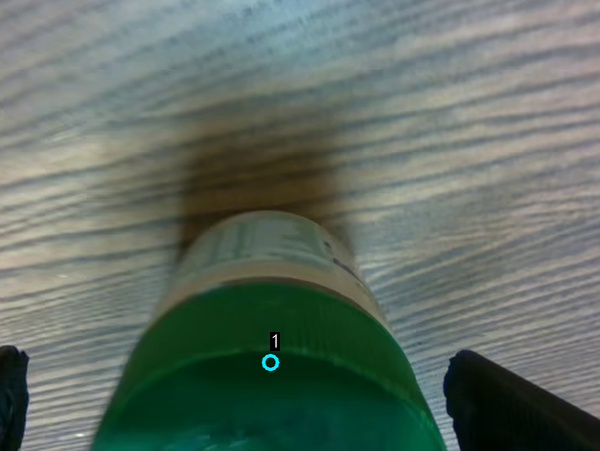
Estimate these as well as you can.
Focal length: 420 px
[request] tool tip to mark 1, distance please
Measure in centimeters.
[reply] 3.1 cm
